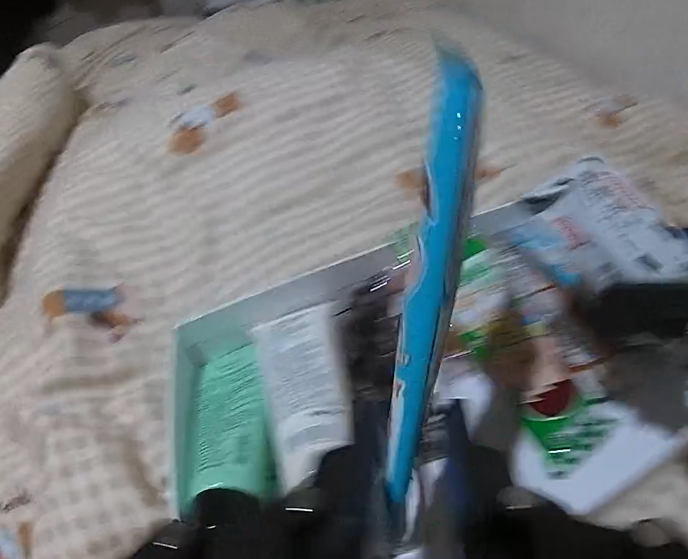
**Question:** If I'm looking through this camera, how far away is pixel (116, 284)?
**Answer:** 30.6 cm

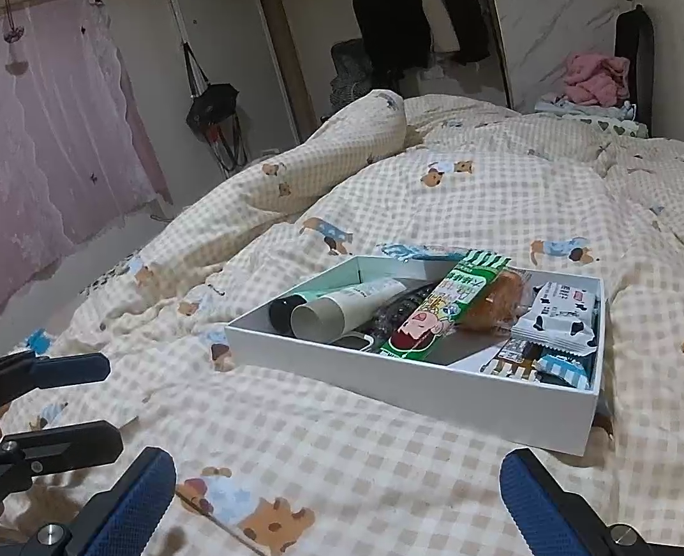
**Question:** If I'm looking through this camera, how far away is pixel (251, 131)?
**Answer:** 231.9 cm

